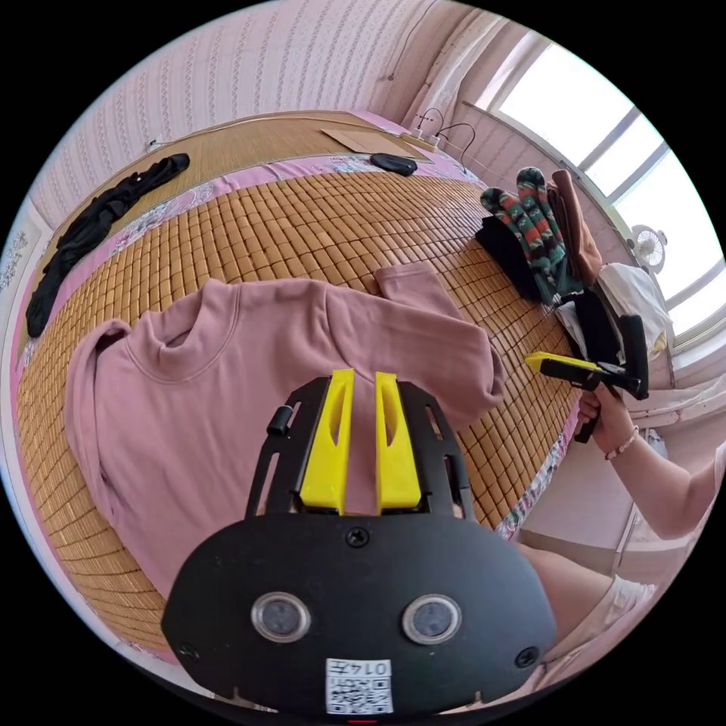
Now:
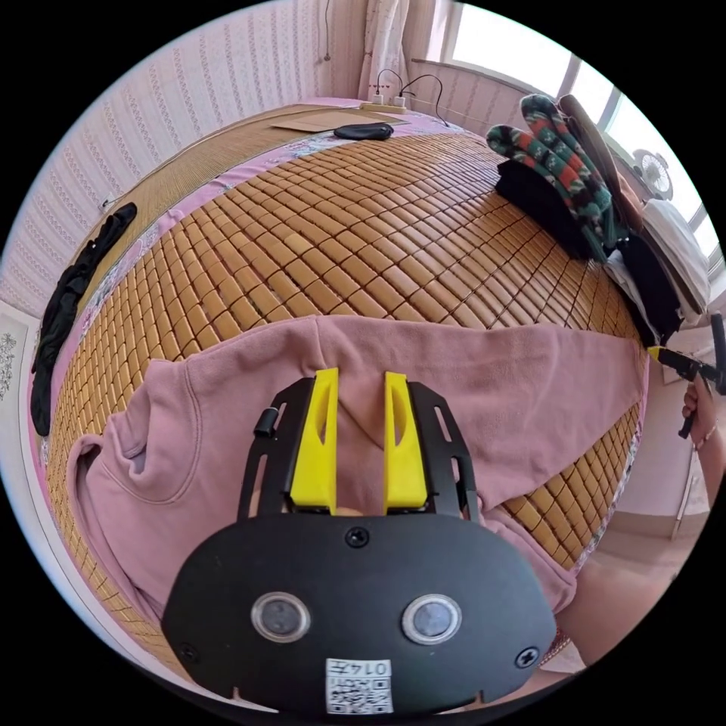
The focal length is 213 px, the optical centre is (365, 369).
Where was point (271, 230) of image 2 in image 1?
[308, 224]
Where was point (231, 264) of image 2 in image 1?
[276, 237]
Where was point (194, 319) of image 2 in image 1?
[242, 264]
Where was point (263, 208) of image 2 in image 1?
[305, 206]
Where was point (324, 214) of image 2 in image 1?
[346, 225]
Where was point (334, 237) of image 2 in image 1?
[349, 242]
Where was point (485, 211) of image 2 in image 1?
[460, 250]
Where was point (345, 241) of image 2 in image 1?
[355, 247]
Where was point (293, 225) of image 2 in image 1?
[324, 226]
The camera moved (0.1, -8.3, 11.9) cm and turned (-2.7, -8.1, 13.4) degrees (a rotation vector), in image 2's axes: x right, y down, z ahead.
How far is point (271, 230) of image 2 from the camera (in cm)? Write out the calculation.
Same point in image 1: (308, 224)
Lens distortion: too large to triangulate
Depth ≈ 23.5 cm
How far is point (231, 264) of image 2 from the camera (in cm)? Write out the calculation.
Same point in image 1: (276, 237)
Lens distortion: too large to triangulate
Depth ≈ 21.8 cm
